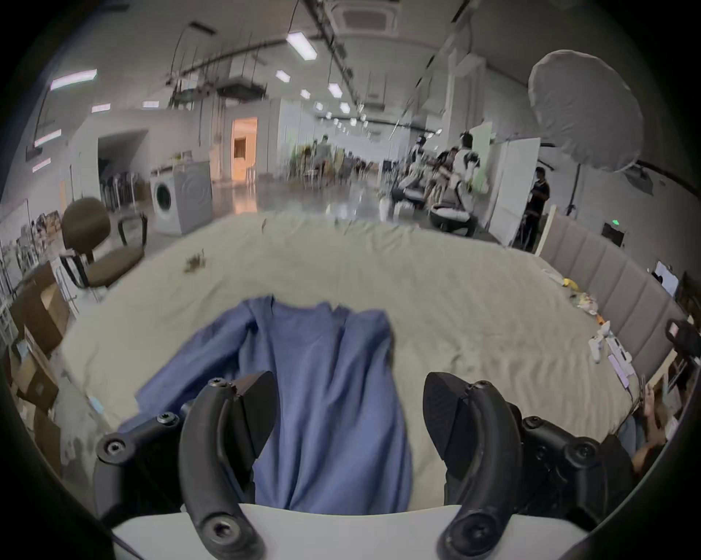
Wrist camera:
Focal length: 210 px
### does the surface at <251, 284> exceed 90 centimeters in distance from the camera
Reply YES or NO.
NO.

### Can the camera see the shirt right now? Reply YES or NO.
YES.

